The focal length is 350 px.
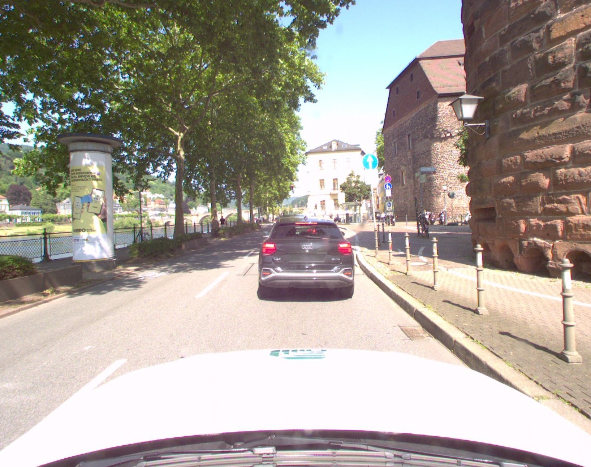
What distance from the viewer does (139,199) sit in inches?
828

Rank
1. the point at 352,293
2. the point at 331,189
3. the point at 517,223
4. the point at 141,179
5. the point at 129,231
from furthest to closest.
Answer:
the point at 331,189, the point at 141,179, the point at 129,231, the point at 517,223, the point at 352,293

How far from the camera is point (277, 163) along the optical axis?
36195mm

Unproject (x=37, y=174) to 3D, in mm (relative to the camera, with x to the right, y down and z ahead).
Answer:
(-14963, -3377, 20060)

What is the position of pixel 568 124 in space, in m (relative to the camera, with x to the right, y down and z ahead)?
(4.65, -1.84, 5.92)

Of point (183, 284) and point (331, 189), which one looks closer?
point (183, 284)

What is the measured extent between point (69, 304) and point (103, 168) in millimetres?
5628

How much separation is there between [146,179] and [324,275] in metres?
21.4

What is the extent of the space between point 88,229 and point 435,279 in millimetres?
10203

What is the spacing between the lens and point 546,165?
633 centimetres

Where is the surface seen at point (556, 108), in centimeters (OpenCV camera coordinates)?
(455, -216, 605)

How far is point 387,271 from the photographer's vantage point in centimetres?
819

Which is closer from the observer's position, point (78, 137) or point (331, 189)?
point (78, 137)

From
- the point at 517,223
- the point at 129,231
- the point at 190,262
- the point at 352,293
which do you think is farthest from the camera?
the point at 129,231

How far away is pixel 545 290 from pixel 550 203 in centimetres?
180

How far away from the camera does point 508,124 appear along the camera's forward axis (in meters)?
7.01

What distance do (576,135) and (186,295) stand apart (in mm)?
7529

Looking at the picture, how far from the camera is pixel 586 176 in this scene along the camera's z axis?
5767mm

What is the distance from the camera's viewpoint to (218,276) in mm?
9102

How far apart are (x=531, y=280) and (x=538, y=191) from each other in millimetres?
1648

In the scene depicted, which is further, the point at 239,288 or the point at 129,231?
the point at 129,231

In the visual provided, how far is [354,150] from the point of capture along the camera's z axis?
6822 cm

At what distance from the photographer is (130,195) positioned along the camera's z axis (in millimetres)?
23013
